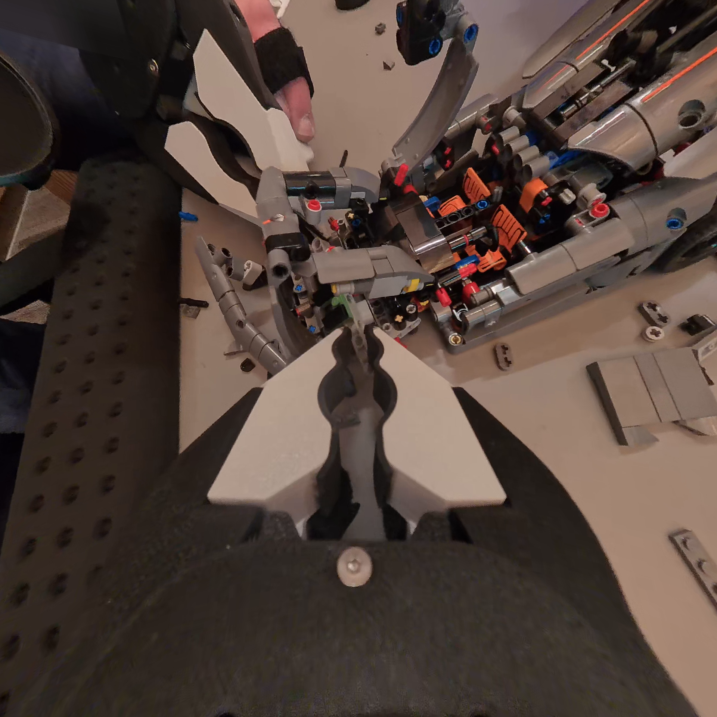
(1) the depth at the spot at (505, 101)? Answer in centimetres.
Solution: It's about 15.9 centimetres away.
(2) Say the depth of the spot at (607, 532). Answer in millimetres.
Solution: I'd estimate 132 millimetres.
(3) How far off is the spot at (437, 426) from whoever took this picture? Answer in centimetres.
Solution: Depth: 8.1 centimetres.
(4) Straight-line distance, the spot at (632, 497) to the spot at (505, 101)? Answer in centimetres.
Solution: 20.4 centimetres
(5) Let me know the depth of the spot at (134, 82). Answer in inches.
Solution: Approximately 6.2 inches.
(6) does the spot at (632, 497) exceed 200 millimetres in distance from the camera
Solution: no
